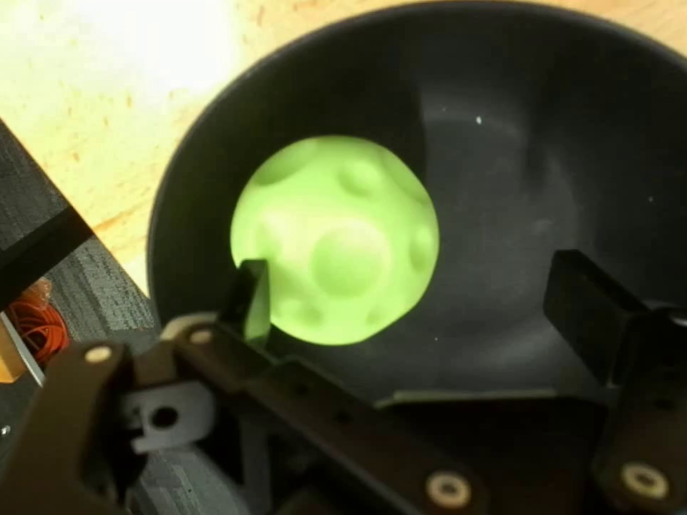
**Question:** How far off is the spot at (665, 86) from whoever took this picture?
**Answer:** 0.114 meters

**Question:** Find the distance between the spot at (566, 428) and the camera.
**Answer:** 0.087 meters

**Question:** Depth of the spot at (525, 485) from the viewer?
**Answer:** 0.076 meters

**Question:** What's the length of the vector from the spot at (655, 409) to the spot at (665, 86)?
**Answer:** 0.071 meters

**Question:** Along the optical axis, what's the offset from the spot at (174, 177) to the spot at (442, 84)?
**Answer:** 0.030 meters

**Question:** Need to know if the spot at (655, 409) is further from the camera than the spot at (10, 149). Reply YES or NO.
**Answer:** NO

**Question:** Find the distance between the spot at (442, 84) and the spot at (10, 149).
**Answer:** 1.402 meters

